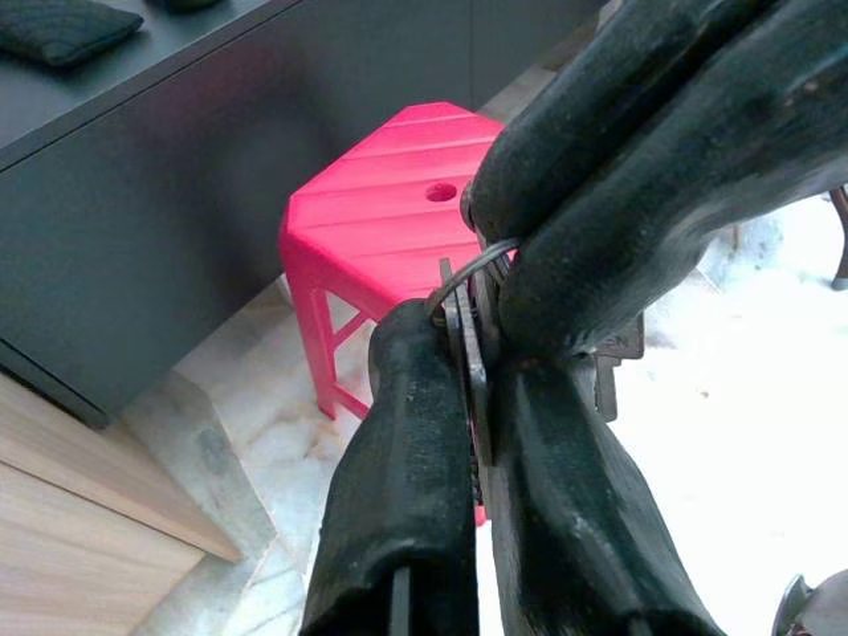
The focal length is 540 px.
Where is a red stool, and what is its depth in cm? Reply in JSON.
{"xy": [369, 228], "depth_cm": 52.8}
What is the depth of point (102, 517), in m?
0.507
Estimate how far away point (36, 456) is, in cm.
45.3
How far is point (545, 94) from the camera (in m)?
0.071
